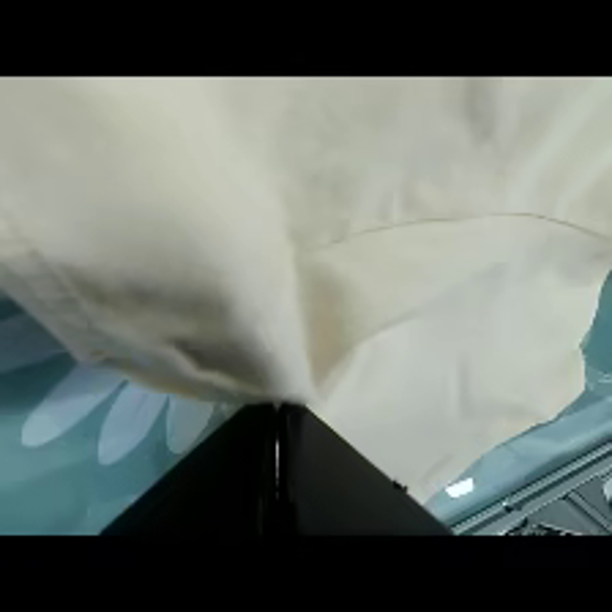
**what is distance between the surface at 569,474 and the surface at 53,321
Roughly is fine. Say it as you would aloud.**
Thirty-eight centimetres

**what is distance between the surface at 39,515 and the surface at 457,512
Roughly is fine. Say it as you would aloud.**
Twenty-four centimetres

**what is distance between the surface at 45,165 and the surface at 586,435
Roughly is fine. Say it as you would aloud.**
Thirty-eight centimetres

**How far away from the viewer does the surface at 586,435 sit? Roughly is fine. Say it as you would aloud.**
Forty centimetres

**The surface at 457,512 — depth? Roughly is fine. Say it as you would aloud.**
Thirty-five centimetres

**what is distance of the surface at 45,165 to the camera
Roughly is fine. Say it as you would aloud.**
Eleven centimetres

